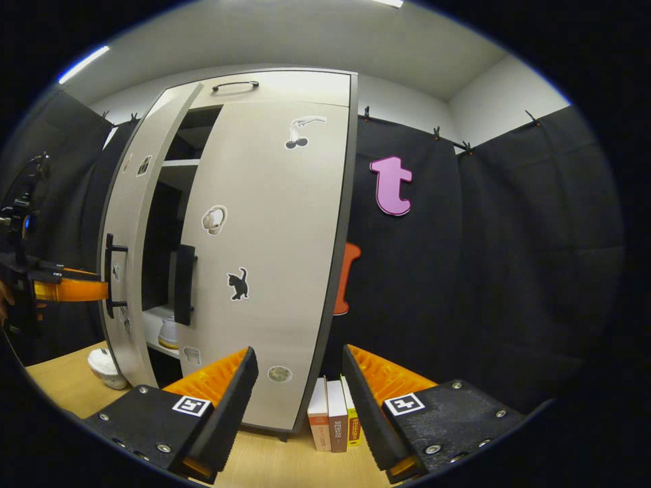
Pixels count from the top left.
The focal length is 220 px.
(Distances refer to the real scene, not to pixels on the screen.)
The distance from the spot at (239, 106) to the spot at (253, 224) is 11 inches.
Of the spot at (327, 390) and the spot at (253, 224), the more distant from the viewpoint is the spot at (327, 390).
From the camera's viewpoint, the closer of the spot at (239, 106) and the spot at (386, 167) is the spot at (239, 106).
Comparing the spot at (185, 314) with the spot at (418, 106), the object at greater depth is the spot at (418, 106).
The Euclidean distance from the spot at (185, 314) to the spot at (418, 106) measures 61 inches.
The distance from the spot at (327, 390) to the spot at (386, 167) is 32 inches.
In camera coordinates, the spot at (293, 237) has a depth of 12 inches.
